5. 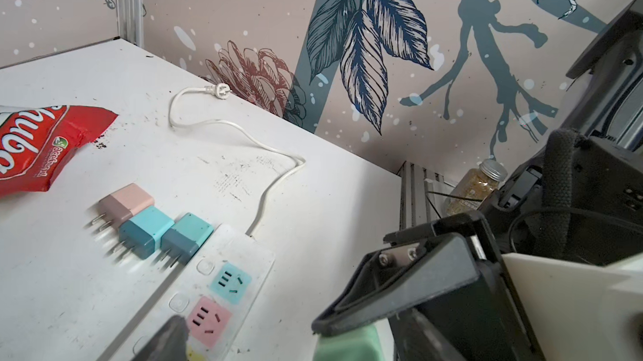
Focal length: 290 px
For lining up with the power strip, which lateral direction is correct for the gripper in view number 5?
left
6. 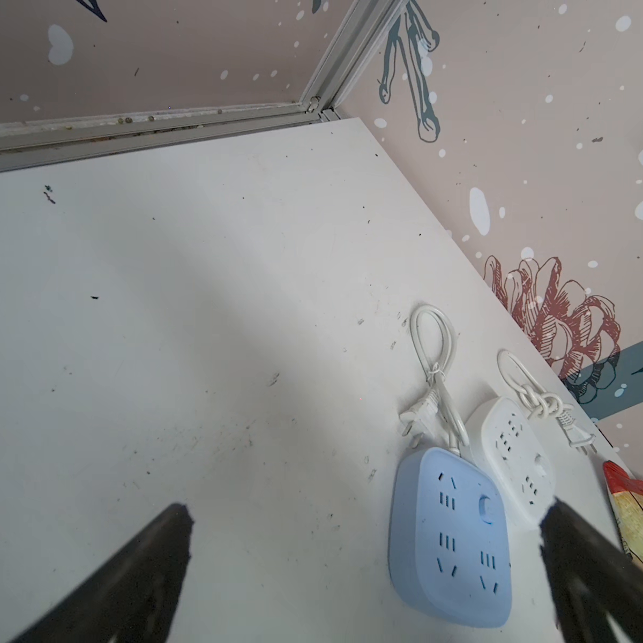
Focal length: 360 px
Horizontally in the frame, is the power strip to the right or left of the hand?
right
